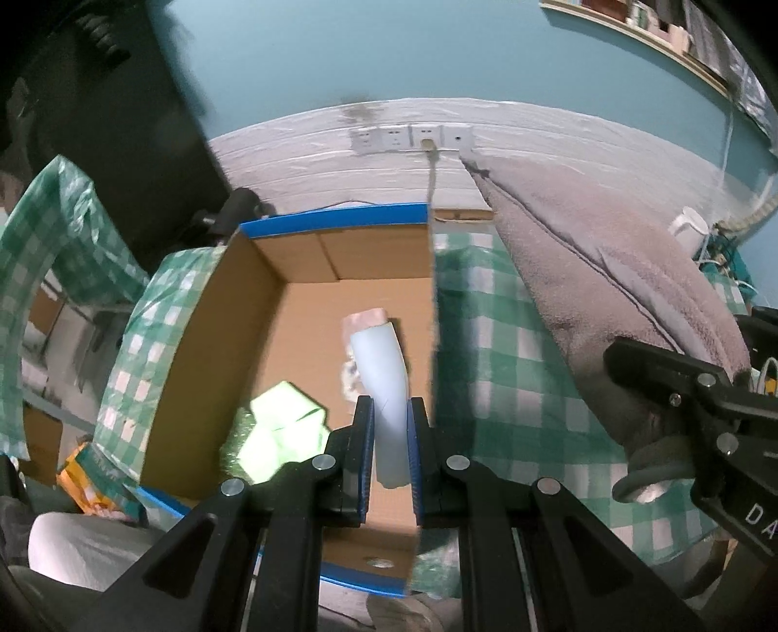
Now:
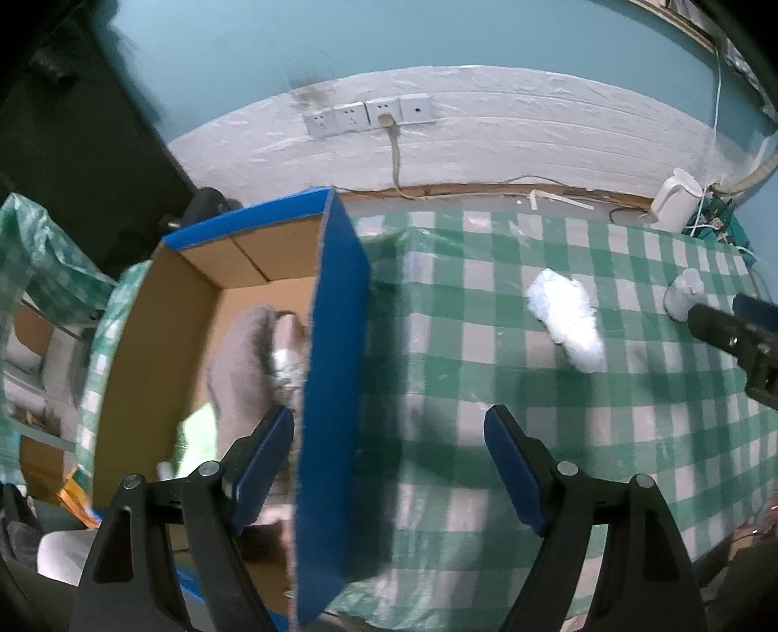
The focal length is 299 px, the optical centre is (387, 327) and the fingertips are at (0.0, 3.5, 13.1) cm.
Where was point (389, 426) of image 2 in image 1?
[460, 407]
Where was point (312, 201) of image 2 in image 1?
[408, 212]
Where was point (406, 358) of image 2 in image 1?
[476, 352]
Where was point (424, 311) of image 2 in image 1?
[488, 315]
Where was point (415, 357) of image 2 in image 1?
[483, 351]
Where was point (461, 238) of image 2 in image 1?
[513, 259]
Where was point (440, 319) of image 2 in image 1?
[500, 323]
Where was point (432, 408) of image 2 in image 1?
[496, 393]
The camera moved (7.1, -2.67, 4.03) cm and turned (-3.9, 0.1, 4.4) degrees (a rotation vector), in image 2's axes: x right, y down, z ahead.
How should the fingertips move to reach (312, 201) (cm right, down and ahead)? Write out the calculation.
Same point in image 1: (408, 212)
Lens distortion: too large to triangulate
Depth by eye ≈ 22.2 cm
Right of the camera ≈ -6.0 cm
Down from the camera ≈ -10.2 cm
Offset = (right, down, depth) - fingertips = (-6.0, -10.2, 22.2) - (0.0, 3.5, 13.1) = (-6.0, -13.7, 9.1) cm
Between the fingers? no
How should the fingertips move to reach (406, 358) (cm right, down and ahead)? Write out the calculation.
Same point in image 1: (476, 352)
Lens distortion: small
Without the rotation = (476, 352) rotated by (3.9, -0.1, -4.4) degrees = (476, 325)
Disparity in x = 476 - 406 = 70 px
Pixels from centre = 476 - 387 = 89 px
Depth = (focal length * move right - pixels from centre * move ahead) / disparity = (299 * 7.1 - 89 * 4.03) / 70 = (2122.9 - 358.67) / 70 = 1764.23 / 70 = 25.2 cm
Right of the camera = (x - centre x) * depth / focal length = (406 - 387) * 25.2 / 299 = 1.6 cm
Down from the camera = (y - centre y) * depth / focal length = (358 - 327) * 25.2 / 299 = 2.6 cm
Offset = (right, down, depth) - fingertips = (1.6, 2.6, 25.2) - (0.0, 3.5, 13.1) = (1.6, -0.9, 12.1) cm
Between the fingers? no
